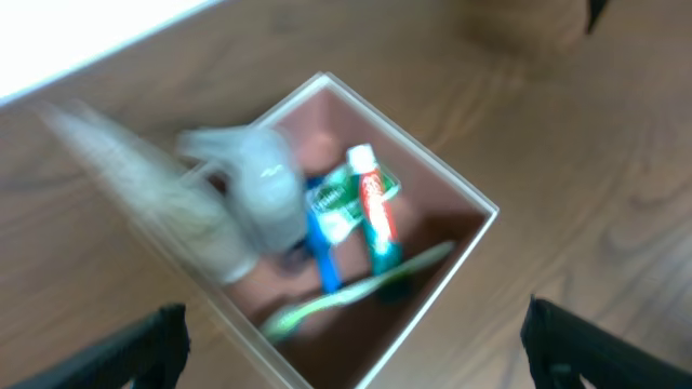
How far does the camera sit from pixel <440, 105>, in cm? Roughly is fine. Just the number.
42

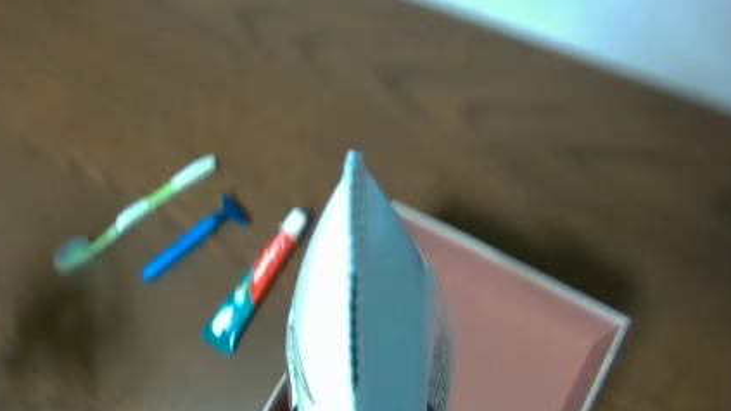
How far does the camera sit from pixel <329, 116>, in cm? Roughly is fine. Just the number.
59

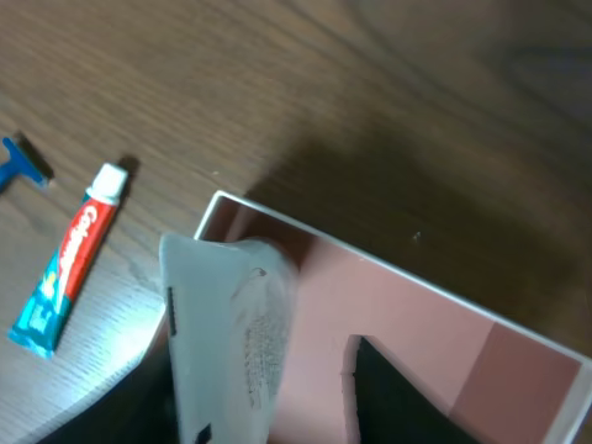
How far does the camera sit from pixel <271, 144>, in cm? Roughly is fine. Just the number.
27

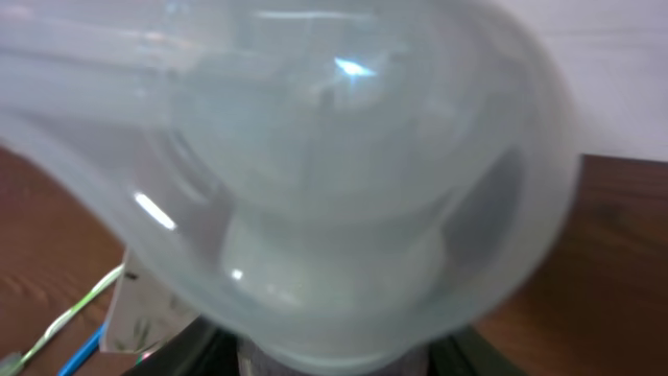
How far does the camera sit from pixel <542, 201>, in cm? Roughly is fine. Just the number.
36

